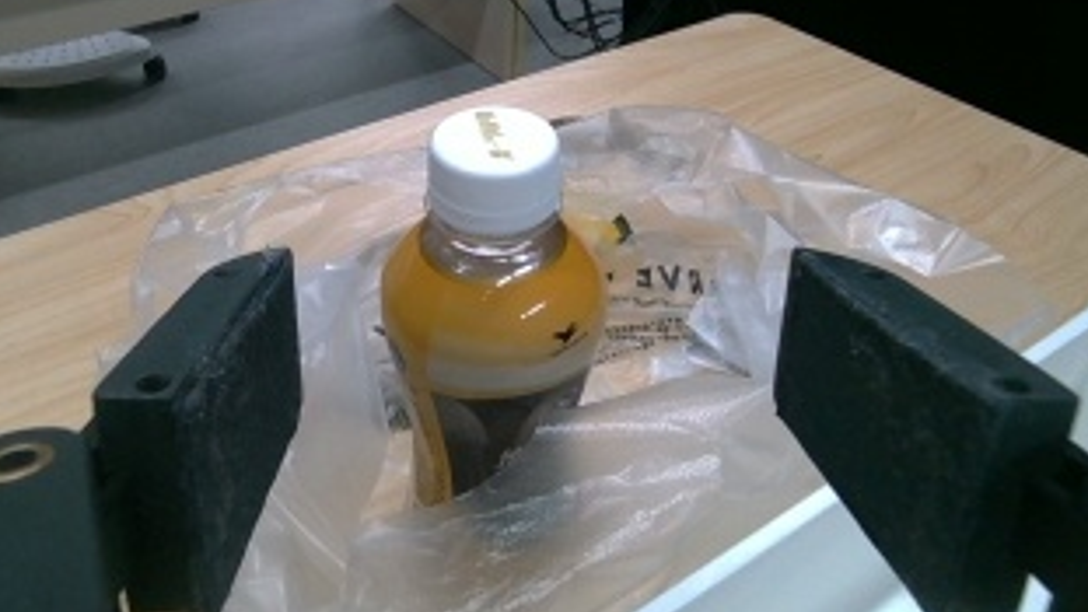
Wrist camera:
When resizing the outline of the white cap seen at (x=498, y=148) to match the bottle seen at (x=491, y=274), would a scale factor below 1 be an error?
Yes.
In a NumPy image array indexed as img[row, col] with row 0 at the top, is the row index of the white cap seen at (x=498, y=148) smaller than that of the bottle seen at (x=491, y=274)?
Yes.
